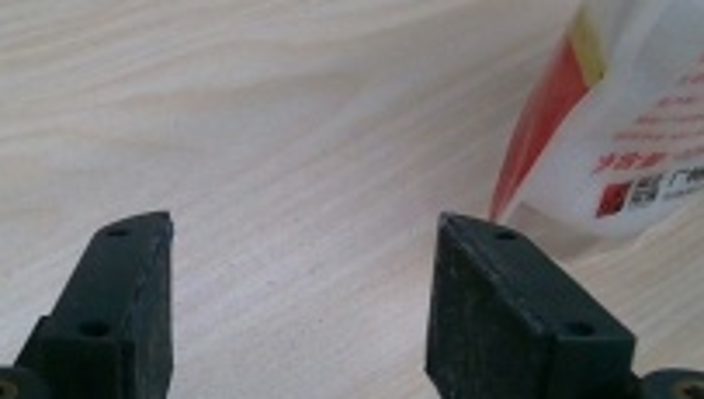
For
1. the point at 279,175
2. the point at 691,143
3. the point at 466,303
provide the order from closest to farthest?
the point at 466,303
the point at 691,143
the point at 279,175

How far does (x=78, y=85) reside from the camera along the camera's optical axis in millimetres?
192

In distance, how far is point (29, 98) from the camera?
0.607 ft

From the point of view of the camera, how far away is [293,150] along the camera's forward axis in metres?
0.197

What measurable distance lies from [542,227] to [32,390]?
0.133 metres

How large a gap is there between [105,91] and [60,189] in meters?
0.034

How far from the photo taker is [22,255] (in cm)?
15.7

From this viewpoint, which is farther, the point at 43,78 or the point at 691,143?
the point at 43,78

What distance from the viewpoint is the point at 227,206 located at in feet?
0.592

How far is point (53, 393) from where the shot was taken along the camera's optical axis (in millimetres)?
73

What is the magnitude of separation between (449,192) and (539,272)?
0.107 meters

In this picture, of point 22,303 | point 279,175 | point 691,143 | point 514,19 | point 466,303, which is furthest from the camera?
point 514,19

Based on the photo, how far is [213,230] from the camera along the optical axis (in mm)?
174

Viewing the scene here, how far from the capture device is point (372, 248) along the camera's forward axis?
0.184m

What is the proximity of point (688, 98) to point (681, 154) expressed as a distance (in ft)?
0.083

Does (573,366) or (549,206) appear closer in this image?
(573,366)

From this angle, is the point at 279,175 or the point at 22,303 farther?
the point at 279,175

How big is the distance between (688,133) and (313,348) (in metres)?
0.088

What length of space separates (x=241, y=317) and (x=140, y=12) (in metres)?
0.102

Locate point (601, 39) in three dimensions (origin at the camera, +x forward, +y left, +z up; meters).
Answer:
(0.144, -0.044, 0.028)

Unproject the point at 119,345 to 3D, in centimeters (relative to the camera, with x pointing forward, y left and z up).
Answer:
(7.5, 2.4, -1.5)

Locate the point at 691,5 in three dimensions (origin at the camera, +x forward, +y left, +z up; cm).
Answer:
(13.0, -5.3, 3.0)

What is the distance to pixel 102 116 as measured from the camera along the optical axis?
18.8 cm
